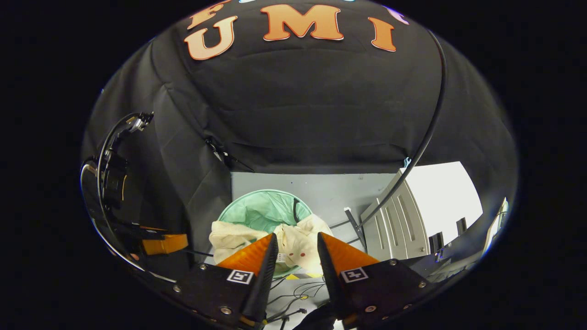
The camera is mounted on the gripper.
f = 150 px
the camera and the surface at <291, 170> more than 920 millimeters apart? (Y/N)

Y

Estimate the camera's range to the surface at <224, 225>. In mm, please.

495

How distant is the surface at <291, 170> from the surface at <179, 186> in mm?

853

